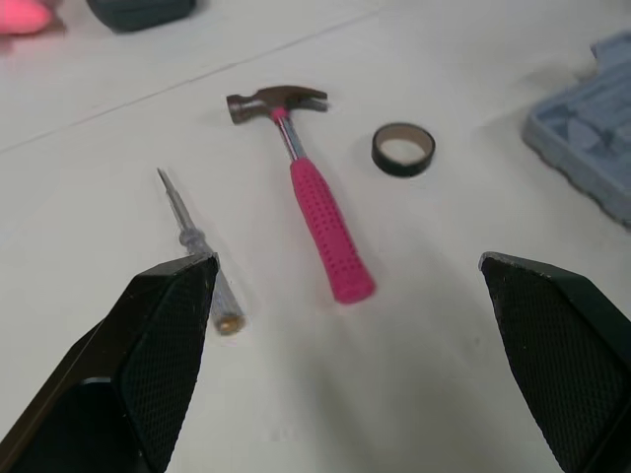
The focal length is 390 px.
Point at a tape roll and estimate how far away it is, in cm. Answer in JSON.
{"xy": [395, 132], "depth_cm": 27.5}
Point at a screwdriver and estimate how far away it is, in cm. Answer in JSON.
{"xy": [227, 314], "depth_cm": 20.3}
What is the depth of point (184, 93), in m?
0.316
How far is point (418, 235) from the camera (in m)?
0.233
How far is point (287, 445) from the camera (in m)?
0.173
